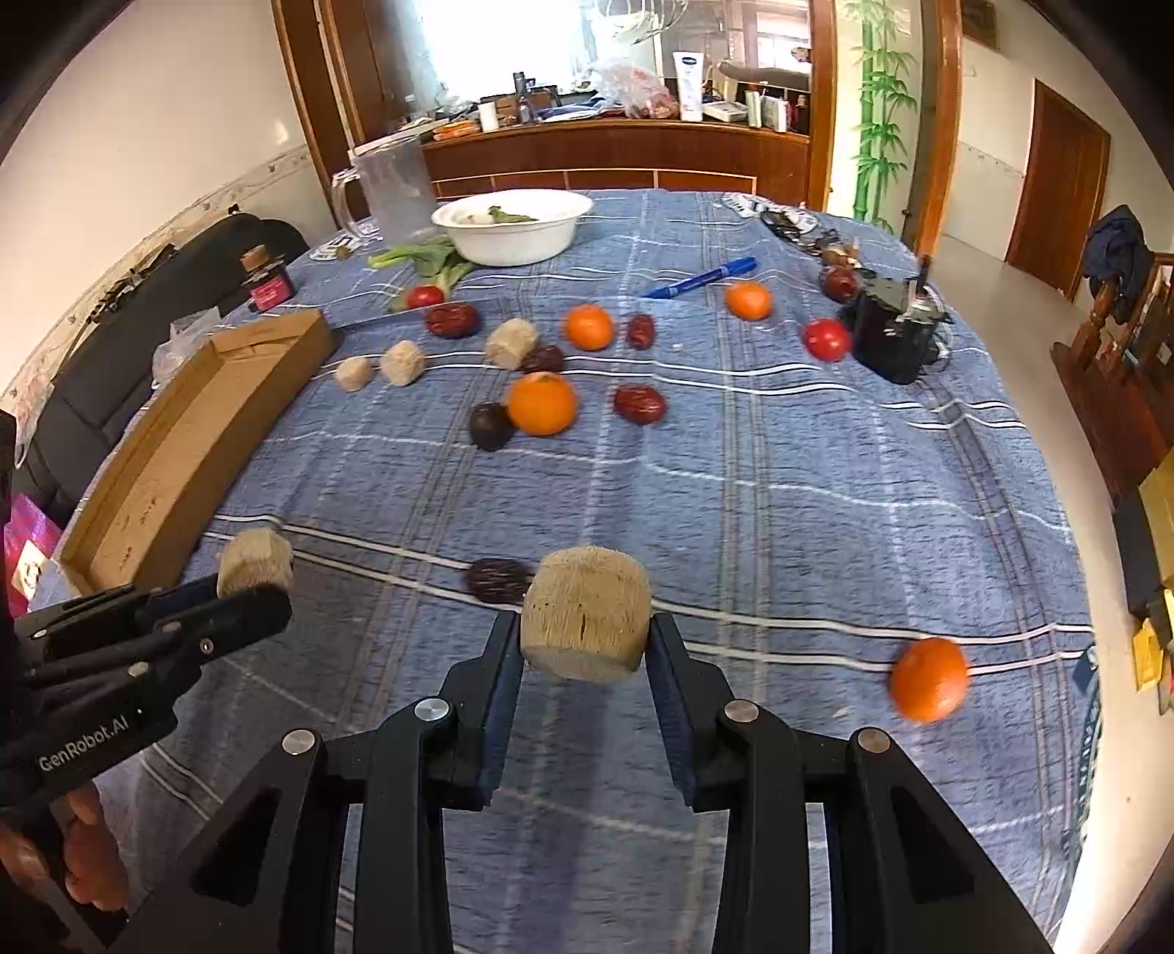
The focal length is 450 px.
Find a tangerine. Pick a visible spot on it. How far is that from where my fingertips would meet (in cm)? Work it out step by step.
Where the fingertips would meet: pixel (584, 630), depth ≈ 12.9 cm
Tangerine: pixel (540, 402), depth ≈ 22.3 cm
Forward = object depth - fingertip depth = 22.3 - 12.9 = 9.4 cm
Right of the fingertips ≈ -2.1 cm
Down from the fingertips ≈ -8.9 cm
Distance = √(forward² + right² + down²) = √(9.4² + (-2.1)² + (-8.9)²) = 13.1 cm
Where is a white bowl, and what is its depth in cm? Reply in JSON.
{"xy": [511, 243], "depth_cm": 34.2}
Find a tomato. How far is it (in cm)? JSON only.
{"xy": [825, 336], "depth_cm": 24.5}
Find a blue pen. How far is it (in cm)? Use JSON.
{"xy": [739, 266], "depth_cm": 33.9}
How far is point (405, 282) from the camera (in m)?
0.398
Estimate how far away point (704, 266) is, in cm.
35.0
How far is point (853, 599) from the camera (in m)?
0.162
